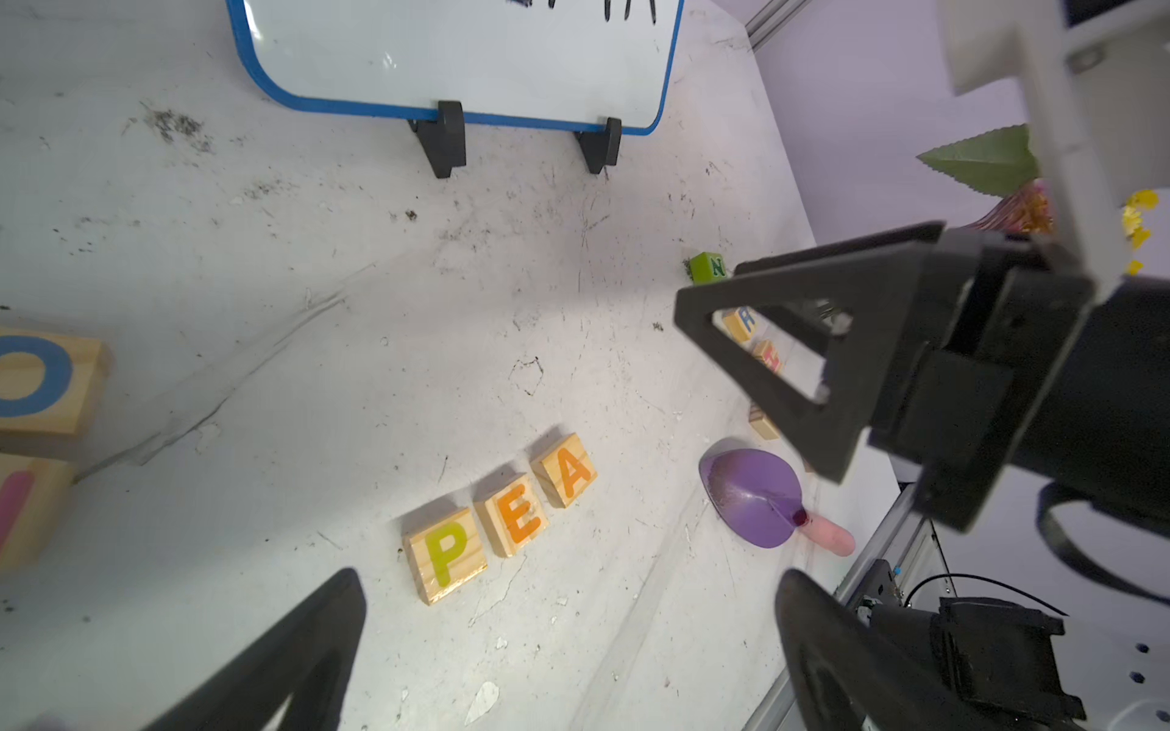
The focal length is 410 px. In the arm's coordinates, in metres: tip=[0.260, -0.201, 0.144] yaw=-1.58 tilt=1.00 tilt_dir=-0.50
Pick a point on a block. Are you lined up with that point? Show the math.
Block: at (514, 519)
Where the gripper would land if it went straight down: (424, 563)
Offset right in the image: about 0.044 m
Offset up in the image: about 0.017 m
Image right, in the arm's axes = (cos(yaw), sin(yaw)) = (cos(-1.58), sin(-1.58)) = (-0.009, -1.000)
Image up, in the arm's axes = (-sin(yaw), cos(yaw)) = (1.000, -0.009)
Move = offset right * image right + offset up * image up = 0.044 * (-0.009, -1.000) + 0.017 * (1.000, -0.009) = (0.017, -0.044) m
Target = tip + move = (0.260, -0.201) + (0.017, -0.044) = (0.277, -0.245) m
Length of the move = sqrt(0.017^2 + (-0.044)^2) = 0.047 m
Lined up (within 0.02 m)? 0.047 >= 0.02, so no
